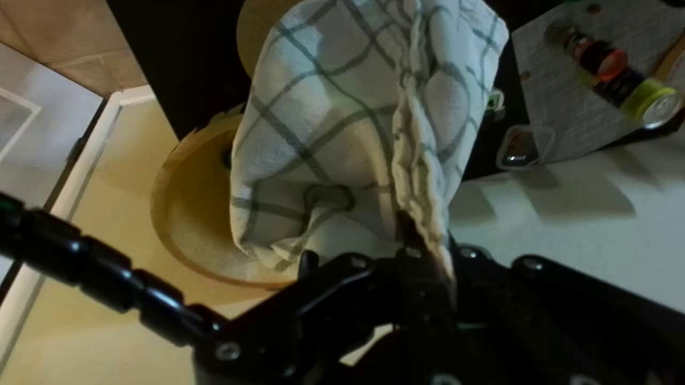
From this vantage point, how far off is the spot at pixel [61, 347], in centimetres? No need to be exact. Spell it out.
sixty-one centimetres
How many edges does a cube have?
Twelve edges
What's the 3D distance the spot at pixel [183, 169] to the bowl at [188, 230], in centimetres? No need to be exact. Spell it out.
ten centimetres
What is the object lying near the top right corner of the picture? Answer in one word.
Bottle
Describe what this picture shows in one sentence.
A black robotic gripper holds a white cloth with a grey check pattern near a round tan container, with a bottle lying off to the upper right.
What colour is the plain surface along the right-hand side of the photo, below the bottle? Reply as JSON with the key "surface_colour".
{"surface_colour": "white"}
